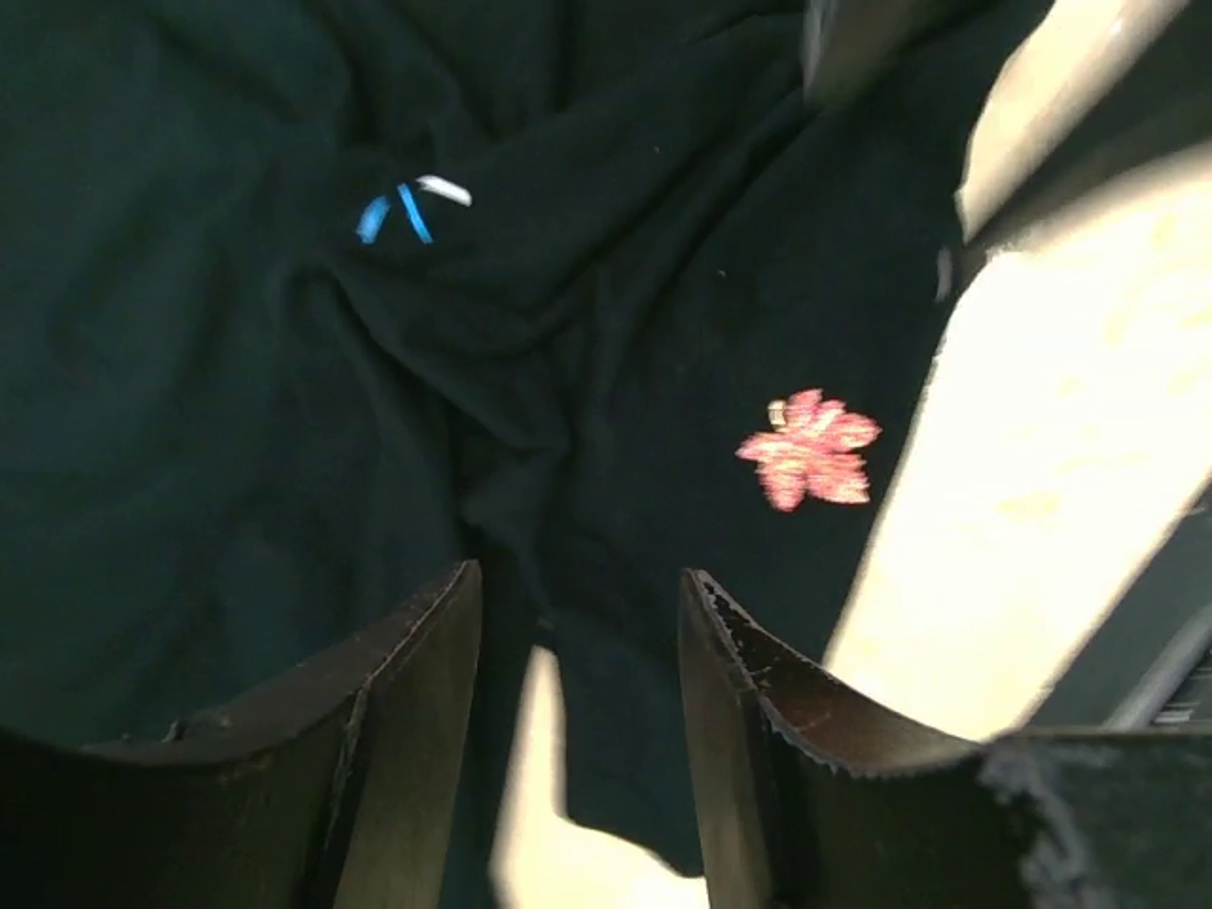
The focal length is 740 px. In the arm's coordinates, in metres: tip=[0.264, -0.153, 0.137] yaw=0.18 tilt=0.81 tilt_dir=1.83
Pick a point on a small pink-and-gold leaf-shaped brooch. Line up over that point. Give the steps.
Small pink-and-gold leaf-shaped brooch: pixel (805, 459)
Going straight down, the gripper lands at: (616, 519)
Gap right in the picture ≈ 0.067 m
Gap up in the picture ≈ 0.021 m
Picture right, in the arm's axes = (cos(yaw), sin(yaw)) = (cos(0.18), sin(0.18)) = (0.984, 0.179)
Picture up, in the arm's axes = (-sin(yaw), cos(yaw)) = (-0.179, 0.984)
Move = gap right × picture right + gap up × picture up = 0.067 × (0.984, 0.179) + 0.021 × (-0.179, 0.984) = (0.062, 0.033) m
Target = tip + move = (0.264, -0.153) + (0.062, 0.033) = (0.326, -0.120) m
Length of the move = √(0.062² + 0.033²) = 0.070 m
Already lined up (within 0.02 m)? 0.070 ≥ 0.02, so no
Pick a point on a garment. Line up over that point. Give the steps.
Garment: pixel (271, 415)
Going straight down, the gripper lands at: (616, 519)
Gap right in the picture ≈ -0.122 m
Gap up in the picture ≈ 0.035 m
Picture right, in the arm's axes = (cos(yaw), sin(yaw)) = (cos(0.18), sin(0.18)) = (0.984, 0.179)
Picture up, in the arm's axes = (-sin(yaw), cos(yaw)) = (-0.179, 0.984)
Move = gap right × picture right + gap up × picture up = -0.122 × (0.984, 0.179) + 0.035 × (-0.179, 0.984) = (-0.126, 0.013) m
Target = tip + move = (0.264, -0.153) + (-0.126, 0.013) = (0.138, -0.140) m
Length of the move = √((-0.126)² + 0.013²) = 0.127 m
Already lined up (within 0.02 m)? 0.127 ≥ 0.02, so no
